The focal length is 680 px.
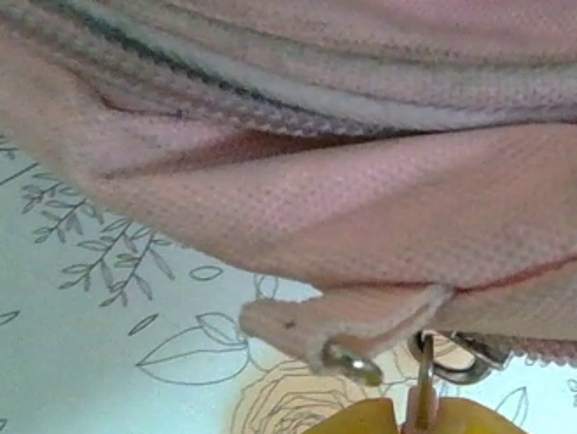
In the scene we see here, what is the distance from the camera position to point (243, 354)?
17.2cm

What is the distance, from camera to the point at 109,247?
17.5cm

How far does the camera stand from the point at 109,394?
0.171m

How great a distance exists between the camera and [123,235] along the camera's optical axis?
17.6cm

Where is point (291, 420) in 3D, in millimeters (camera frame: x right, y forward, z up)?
(1, 170, -50)

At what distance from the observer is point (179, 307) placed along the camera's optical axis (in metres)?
0.173

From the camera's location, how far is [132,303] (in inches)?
6.84

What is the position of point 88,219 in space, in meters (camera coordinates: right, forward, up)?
(-0.048, 0.176, 0.000)

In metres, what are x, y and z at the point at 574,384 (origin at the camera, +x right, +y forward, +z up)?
(0.074, 0.170, -0.044)

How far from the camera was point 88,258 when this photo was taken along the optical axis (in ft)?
0.574

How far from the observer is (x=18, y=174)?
0.583ft

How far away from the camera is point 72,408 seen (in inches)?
6.71
